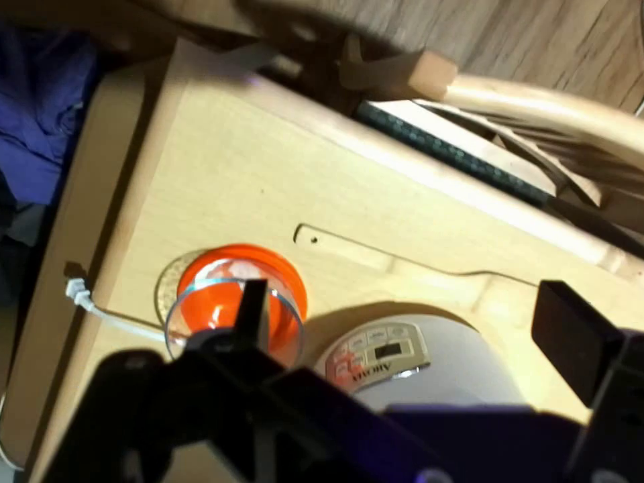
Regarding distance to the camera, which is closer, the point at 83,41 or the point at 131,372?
the point at 131,372

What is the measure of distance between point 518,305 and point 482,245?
0.314ft

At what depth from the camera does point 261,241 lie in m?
0.56

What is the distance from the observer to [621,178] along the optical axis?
0.64 meters

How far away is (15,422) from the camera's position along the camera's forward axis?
75.7 cm

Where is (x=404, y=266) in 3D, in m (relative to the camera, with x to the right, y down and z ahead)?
(0.096, 0.029, 0.577)

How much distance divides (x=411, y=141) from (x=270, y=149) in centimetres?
38.5

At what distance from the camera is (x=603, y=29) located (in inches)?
48.75

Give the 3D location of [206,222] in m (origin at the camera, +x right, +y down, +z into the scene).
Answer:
(-0.130, -0.022, 0.549)

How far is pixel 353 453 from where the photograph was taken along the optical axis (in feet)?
0.25

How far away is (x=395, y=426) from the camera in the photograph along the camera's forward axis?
0.08 metres

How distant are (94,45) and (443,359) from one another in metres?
0.66

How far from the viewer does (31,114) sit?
67.1cm

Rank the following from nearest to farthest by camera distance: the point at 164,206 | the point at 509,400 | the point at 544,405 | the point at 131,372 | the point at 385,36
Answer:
the point at 131,372 < the point at 509,400 < the point at 164,206 < the point at 544,405 < the point at 385,36

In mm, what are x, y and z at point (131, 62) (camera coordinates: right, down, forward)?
(-314, -295, 802)

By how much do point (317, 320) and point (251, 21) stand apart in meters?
0.90

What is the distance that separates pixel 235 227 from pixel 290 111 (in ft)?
0.47

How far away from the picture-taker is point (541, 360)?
2.092ft

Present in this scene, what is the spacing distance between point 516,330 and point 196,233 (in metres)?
0.41

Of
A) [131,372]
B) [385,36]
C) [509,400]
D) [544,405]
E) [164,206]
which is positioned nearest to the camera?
[131,372]

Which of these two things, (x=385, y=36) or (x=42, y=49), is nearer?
(x=42, y=49)

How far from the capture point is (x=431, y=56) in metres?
0.40

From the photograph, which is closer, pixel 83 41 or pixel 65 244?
pixel 65 244
